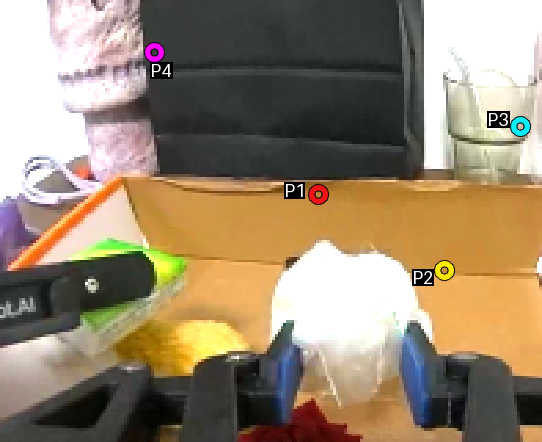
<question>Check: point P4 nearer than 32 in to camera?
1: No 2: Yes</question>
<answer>2</answer>
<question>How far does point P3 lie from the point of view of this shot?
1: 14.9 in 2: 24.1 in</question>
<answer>1</answer>
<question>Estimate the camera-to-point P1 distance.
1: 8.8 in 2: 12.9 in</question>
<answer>2</answer>
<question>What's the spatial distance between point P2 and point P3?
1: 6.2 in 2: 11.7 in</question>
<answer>1</answer>
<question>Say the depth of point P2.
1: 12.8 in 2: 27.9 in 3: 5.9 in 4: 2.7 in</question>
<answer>1</answer>
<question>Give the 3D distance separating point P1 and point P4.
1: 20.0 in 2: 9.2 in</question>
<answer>2</answer>
